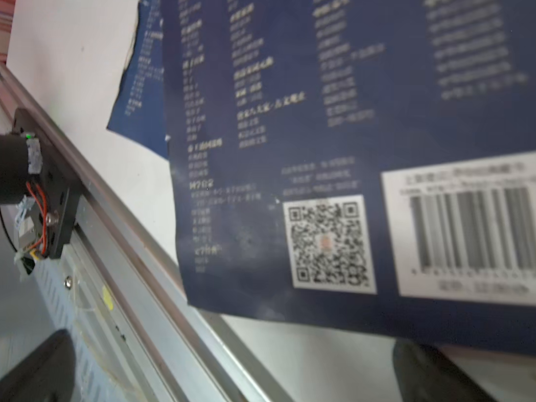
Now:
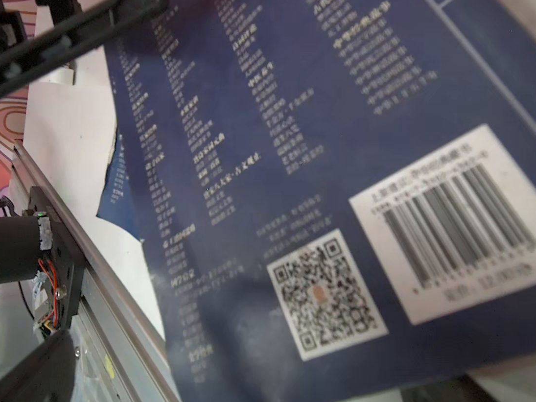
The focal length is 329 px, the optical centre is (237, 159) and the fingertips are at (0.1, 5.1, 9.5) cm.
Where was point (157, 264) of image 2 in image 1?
[180, 162]
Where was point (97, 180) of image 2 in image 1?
[105, 92]
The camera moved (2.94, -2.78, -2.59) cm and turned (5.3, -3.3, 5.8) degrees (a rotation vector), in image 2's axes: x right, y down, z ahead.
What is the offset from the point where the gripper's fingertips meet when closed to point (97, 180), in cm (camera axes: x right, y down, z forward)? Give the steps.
Match in image 1: (105, 92)
Lens distortion: small, but non-square pixels can throw off triangulation
Estimated depth ≈ 28.5 cm
Right of the camera = (x - centre x) * depth / focal length = (97 - 237) * 28.5 / 329 = -12.1 cm
Down from the camera = (y - centre y) * depth / focal length = (180 - 159) * 28.5 / 329 = 1.8 cm
Offset = (right, down, depth) - fingertips = (-12.1, 1.8, 28.5) - (0.1, 5.1, 9.5) = (-12.2, -3.3, 19.0) cm
Would closing now pinch that exact spot? no
